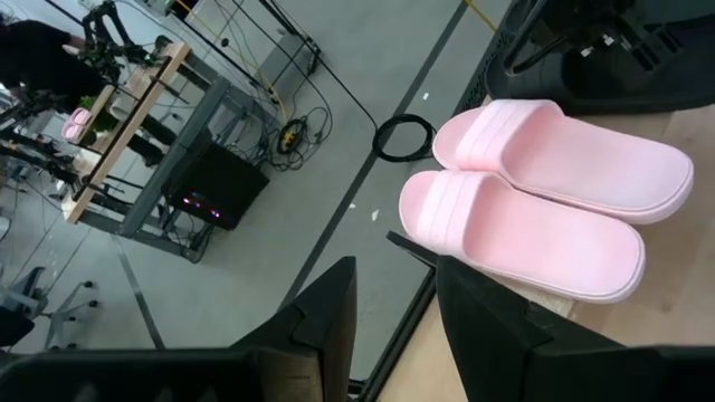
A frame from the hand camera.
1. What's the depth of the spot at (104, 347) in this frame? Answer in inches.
about 117.2 in
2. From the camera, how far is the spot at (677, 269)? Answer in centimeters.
about 40.6 cm
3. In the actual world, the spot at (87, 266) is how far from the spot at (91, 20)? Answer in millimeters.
about 2793 mm
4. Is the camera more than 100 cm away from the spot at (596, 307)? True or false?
false
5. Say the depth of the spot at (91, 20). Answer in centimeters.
about 218.3 cm
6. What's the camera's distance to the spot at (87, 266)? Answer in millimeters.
about 3876 mm
